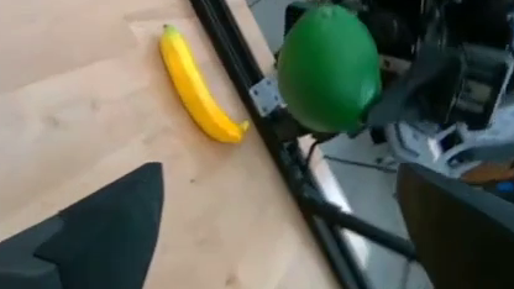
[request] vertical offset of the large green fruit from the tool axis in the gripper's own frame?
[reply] Up: 0.3 cm.
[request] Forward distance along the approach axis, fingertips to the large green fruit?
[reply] 13.6 cm.
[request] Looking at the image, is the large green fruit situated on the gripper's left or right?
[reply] Right.
